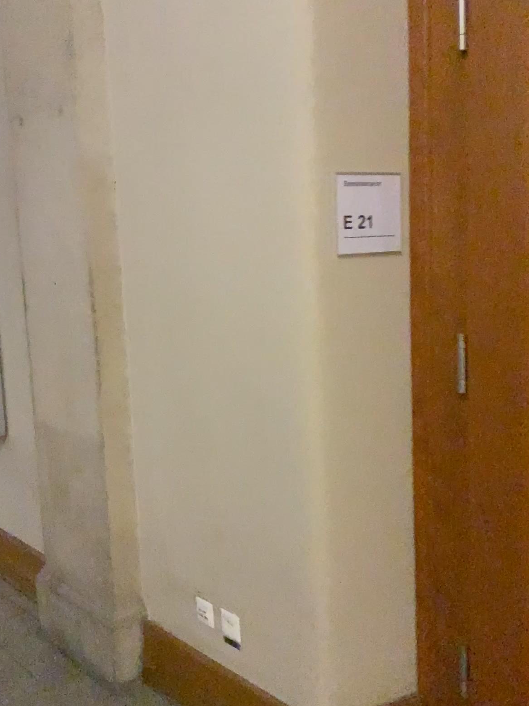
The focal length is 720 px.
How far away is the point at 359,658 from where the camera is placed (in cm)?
206

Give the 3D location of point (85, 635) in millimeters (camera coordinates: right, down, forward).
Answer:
(-678, 1066, 2755)

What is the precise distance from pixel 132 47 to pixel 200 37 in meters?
0.35

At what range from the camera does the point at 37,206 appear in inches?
105

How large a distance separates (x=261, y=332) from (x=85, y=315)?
0.78 metres

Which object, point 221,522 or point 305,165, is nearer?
point 305,165

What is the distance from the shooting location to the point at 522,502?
1.84 m

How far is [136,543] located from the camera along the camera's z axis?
262 centimetres

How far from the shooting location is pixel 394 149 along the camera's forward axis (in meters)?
1.92

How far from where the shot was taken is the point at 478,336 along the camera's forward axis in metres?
1.88

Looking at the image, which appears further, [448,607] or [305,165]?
[448,607]

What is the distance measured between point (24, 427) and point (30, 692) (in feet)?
3.72

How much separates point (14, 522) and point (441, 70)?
279cm

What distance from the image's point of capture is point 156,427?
2.49 metres

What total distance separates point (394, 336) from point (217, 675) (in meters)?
1.26

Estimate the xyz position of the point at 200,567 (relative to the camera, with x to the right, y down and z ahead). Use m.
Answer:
(-0.21, 0.70, 2.39)

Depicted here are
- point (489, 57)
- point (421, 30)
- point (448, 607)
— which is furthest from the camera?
point (448, 607)

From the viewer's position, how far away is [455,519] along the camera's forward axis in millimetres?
2019

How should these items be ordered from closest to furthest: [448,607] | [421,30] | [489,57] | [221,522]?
1. [489,57]
2. [421,30]
3. [448,607]
4. [221,522]

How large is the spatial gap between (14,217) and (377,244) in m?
1.65

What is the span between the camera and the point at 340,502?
196 cm

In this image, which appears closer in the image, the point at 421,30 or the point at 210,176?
the point at 421,30

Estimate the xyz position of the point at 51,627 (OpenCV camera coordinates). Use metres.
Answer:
(-0.87, 1.12, 2.96)
